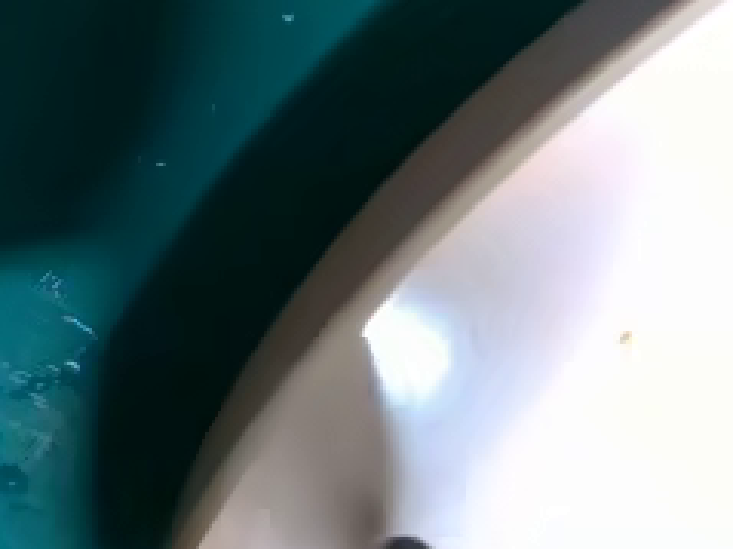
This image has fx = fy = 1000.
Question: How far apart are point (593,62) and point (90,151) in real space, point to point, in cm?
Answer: 4.1 cm.

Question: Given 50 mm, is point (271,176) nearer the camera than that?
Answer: Nope.

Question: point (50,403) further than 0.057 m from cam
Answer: Yep.

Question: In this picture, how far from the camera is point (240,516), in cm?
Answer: 9.7 cm.

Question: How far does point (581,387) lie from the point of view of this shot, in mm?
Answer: 105 mm.

